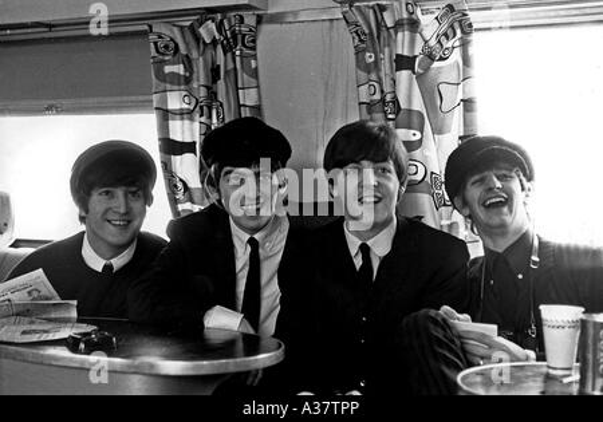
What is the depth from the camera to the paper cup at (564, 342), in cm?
124.7
